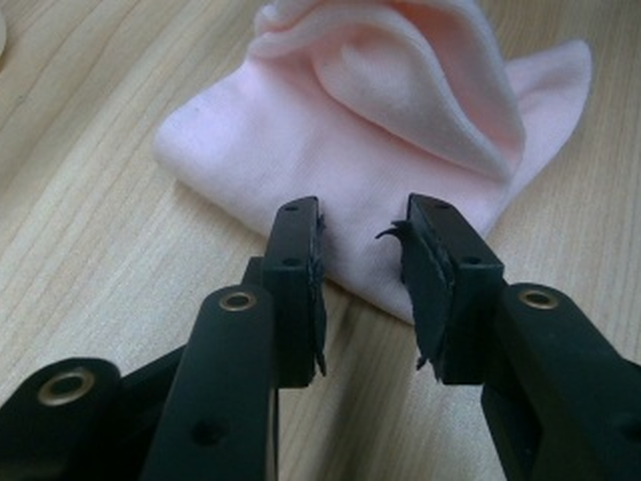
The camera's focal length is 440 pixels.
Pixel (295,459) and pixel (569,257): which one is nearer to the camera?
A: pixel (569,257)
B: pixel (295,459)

B

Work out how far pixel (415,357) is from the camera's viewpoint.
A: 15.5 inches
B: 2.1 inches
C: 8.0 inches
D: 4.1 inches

D

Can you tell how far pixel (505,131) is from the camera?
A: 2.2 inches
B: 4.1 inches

B

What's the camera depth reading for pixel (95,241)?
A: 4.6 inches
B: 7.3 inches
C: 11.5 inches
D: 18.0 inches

A

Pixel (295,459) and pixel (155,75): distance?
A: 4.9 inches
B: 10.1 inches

A

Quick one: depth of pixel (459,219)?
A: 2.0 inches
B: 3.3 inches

B

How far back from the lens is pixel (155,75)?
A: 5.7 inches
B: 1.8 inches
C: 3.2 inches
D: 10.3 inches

A

